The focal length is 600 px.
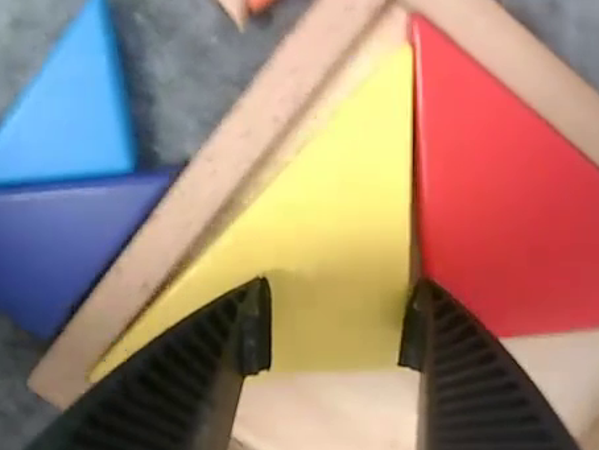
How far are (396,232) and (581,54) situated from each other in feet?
0.176

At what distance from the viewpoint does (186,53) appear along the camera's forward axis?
0.127m

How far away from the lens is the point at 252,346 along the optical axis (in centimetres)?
11.6

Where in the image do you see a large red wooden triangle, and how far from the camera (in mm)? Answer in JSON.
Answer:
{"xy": [520, 217], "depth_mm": 127}

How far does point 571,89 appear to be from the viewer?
0.118 meters

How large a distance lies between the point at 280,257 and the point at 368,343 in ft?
0.096

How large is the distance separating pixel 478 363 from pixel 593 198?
4.7 centimetres

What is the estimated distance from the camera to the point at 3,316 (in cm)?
14.6

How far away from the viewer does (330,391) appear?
150 mm

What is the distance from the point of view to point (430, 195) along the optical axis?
12.6 centimetres

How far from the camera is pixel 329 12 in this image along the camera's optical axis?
0.112m

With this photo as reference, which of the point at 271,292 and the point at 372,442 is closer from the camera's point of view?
the point at 271,292

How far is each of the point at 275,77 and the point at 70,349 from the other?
76 mm

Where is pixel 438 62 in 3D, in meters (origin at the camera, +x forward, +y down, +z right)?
(0.116, -0.032, 0.027)

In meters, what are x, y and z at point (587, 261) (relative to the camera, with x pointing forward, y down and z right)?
(0.130, 0.008, 0.061)

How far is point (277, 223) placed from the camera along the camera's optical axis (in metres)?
0.130

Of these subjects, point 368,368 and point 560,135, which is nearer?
point 560,135

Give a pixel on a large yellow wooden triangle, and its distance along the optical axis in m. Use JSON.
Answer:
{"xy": [309, 243], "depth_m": 0.131}

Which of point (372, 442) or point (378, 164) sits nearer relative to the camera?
point (378, 164)
